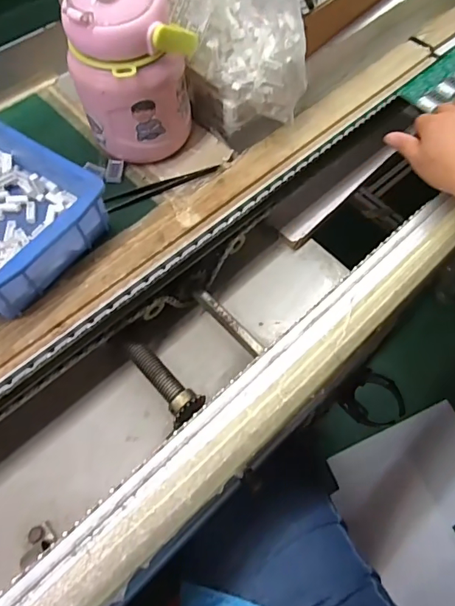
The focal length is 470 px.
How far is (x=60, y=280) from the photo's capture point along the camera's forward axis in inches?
16.76

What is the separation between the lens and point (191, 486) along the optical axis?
0.351m

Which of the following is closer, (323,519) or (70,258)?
(70,258)

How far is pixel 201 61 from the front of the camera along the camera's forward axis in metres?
0.453

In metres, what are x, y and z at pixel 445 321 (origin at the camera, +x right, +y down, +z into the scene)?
(0.531, 0.041, 1.106)

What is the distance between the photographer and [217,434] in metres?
0.364

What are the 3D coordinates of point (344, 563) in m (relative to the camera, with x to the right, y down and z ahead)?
(0.122, 0.261, 0.501)

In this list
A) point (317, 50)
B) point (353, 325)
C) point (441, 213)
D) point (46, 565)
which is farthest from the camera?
point (317, 50)

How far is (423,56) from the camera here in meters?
0.537

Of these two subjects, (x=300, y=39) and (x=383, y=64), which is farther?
(x=383, y=64)

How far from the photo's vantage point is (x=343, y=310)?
0.396 metres

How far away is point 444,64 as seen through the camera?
0.541 metres

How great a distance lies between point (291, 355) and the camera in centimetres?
38.6

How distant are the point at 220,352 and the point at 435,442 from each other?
0.774 metres

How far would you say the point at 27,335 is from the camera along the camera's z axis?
40.8 cm

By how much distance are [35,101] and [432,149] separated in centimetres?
43.3

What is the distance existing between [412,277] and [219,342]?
0.694 feet

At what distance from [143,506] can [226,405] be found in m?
0.087

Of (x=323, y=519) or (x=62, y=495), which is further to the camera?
(x=323, y=519)

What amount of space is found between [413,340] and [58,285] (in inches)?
37.00

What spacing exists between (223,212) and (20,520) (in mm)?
329

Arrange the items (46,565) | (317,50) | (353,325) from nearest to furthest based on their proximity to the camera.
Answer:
(46,565), (353,325), (317,50)

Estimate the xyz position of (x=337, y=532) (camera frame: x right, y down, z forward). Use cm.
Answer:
(12.1, 24.1, 52.5)
